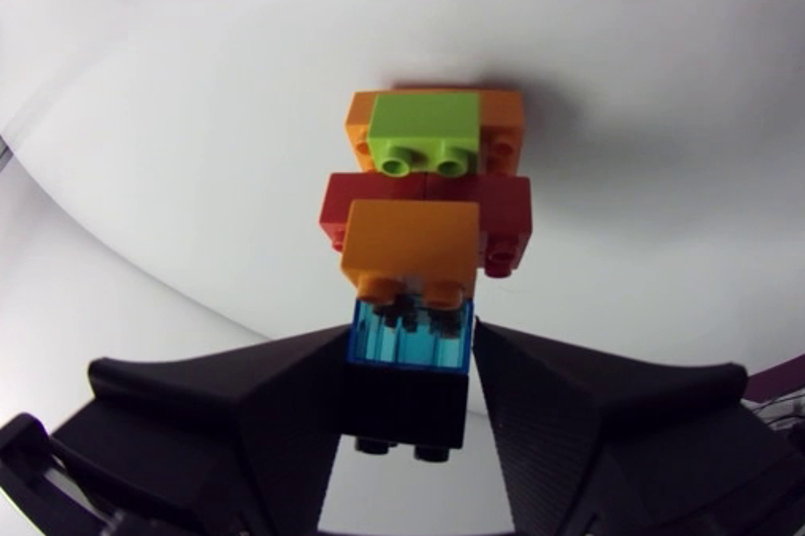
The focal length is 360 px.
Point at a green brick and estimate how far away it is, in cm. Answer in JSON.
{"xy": [423, 125], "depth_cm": 8.1}
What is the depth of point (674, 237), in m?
0.157
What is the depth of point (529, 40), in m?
0.107
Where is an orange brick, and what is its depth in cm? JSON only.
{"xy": [411, 237], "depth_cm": 7.4}
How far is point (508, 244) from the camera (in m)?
0.088
